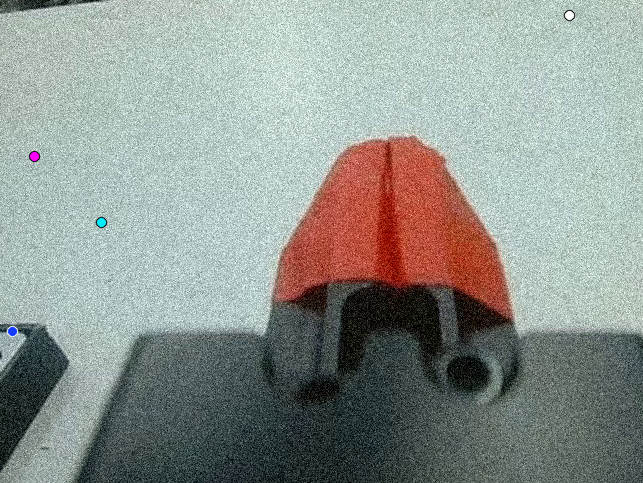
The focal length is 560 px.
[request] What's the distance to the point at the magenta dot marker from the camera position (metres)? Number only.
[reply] 0.362
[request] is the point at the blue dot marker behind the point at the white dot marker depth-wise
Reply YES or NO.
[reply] NO
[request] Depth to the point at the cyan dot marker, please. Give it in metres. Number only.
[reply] 0.282
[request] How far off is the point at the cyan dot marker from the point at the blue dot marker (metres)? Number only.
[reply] 0.088
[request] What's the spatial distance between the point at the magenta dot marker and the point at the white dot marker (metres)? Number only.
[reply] 0.374
